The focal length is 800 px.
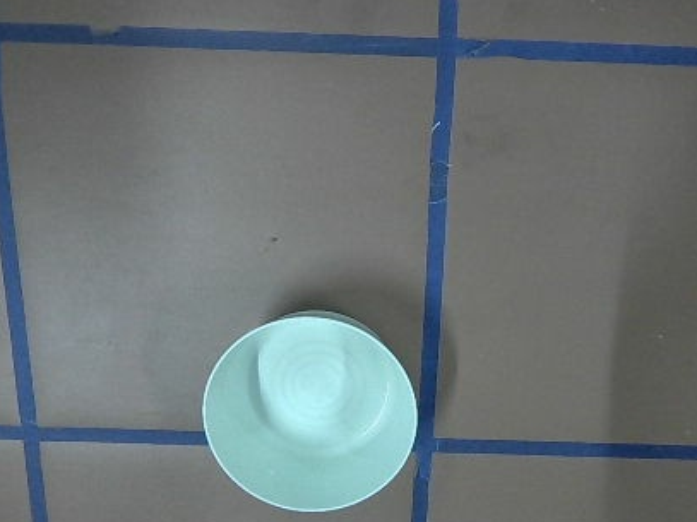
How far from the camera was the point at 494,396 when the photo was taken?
0.481m

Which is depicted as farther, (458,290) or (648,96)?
(458,290)

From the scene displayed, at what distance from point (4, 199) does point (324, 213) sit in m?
0.181

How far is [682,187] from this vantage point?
440mm

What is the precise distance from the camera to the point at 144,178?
460 millimetres

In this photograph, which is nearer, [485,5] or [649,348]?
[485,5]

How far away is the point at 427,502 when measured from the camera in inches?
19.82

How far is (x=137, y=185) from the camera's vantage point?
46.1 cm

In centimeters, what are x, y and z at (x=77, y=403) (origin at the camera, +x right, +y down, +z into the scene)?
(-16.5, 8.7, 50.0)

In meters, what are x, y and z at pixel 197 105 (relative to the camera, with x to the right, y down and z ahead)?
(-0.082, -0.085, 0.447)

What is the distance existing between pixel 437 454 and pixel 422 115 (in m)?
0.209

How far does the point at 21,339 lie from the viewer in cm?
49.2

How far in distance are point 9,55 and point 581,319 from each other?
352 mm

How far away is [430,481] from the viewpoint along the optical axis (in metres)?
0.500

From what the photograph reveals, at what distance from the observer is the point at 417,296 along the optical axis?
468mm

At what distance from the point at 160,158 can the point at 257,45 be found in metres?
0.084

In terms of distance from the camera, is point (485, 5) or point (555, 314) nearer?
point (485, 5)

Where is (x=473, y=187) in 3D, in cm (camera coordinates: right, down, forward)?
(7.1, -4.2, 44.8)

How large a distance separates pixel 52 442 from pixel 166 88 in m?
0.233

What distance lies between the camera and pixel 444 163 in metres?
0.446

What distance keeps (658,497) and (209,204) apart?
33.3 cm
